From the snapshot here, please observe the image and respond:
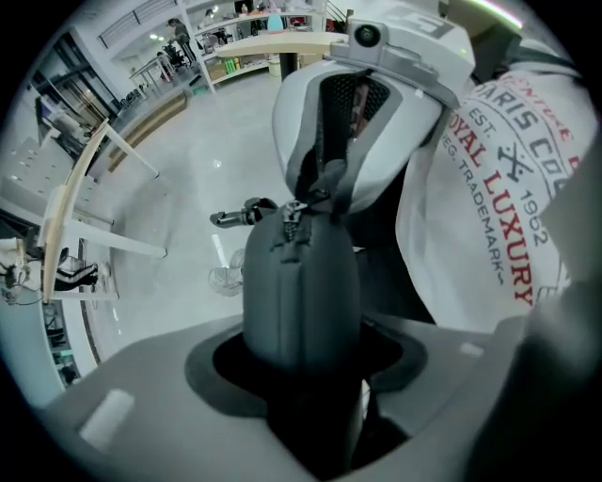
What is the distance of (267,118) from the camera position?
3.022 ft

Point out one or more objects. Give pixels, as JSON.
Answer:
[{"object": "black sandal", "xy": [235, 216]}, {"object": "dark grey glasses case", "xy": [301, 293]}]
